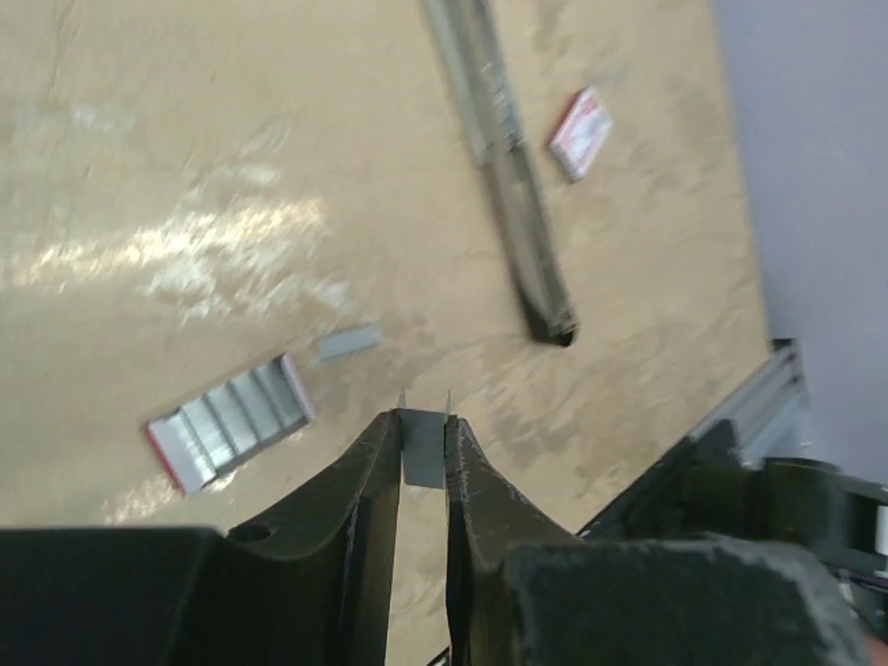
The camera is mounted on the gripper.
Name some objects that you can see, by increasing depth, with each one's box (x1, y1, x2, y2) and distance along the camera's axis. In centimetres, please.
1. metal rail: [426, 0, 579, 347], 34.7 cm
2. red and white box: [548, 87, 612, 182], 42.7 cm

